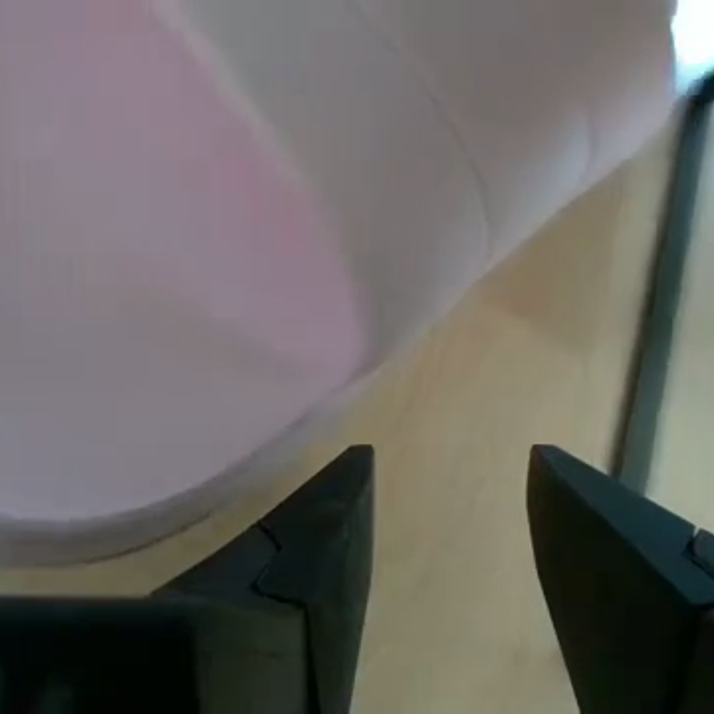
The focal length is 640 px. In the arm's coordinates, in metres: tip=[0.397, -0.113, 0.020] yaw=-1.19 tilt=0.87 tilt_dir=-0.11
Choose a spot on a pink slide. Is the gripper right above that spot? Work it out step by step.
Pink slide: pixel (118, 215)
Spot straight below the gripper: (379, 495)
Gap right in the image ≈ -0.055 m
Gap up in the image ≈ 0.045 m
Image right, in the arm's axes = (cos(yaw), sin(yaw)) = (cos(-1.19), sin(-1.19)) = (0.372, -0.928)
Image up, in the arm's axes = (-sin(yaw), cos(yaw)) = (0.928, 0.372)
Move = gap right × image right + gap up × image up = -0.055 × (0.372, -0.928) + 0.045 × (0.928, 0.372) = (0.021, 0.068) m
New position = tip + move = (0.397, -0.113) + (0.021, 0.068) = (0.418, -0.045) m
Distance to move = √(0.021² + 0.068²) = 0.071 m
Lined up (within 0.02 m)? 0.071 ≥ 0.02, so no
